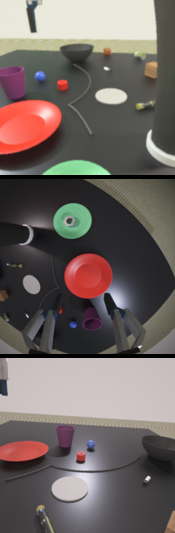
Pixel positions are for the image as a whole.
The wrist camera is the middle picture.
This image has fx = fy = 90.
In the wrist camera view, aligning the jaws with the ball takes a move of 5.7 cm to the left and 32.7 cm down.
Pointing the TCP at the nut means moving it in the image up.
The distance between the lens and the coaster is 38.3 cm.
To line the gripper up with the cup, it should move 3.9 cm to the right and 29.4 cm down.
Relative to my fingers, the nut is on my left.
Measured sideways from the fingers, the position of the marker is 32.4 cm to the left.
